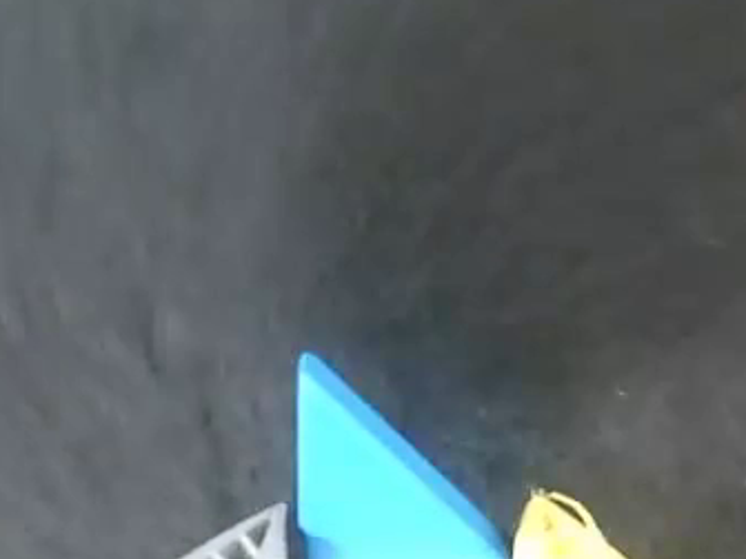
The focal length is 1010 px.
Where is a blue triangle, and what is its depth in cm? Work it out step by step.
Location: (402, 551)
Endpoints: (307, 544), (502, 544)
Apparent size = 502 − 307 = 195 px
Actual size ≈ 2.4 cm
Distance = focal length × actual size ÷ apparent size = 1010 × 2.4 ÷ 195 = 12.4 cm
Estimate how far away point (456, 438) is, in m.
0.143
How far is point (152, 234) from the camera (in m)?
0.141
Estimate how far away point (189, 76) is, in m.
0.135
